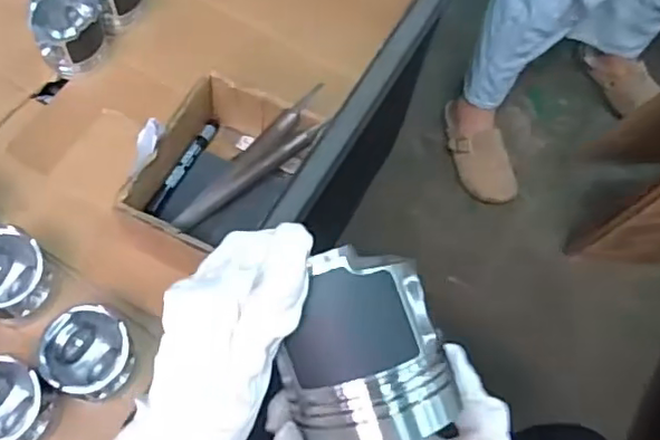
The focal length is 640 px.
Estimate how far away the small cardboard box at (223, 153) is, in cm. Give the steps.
Endpoints: (314, 85), (208, 250)
True span ≈ 21.2 cm
Span in the image = √((314 − 208)² + (250 − 85)²) = 196 px
Depth = focal length × true span / span in the image = 640 × 21.2 / 196 = 69.2 cm
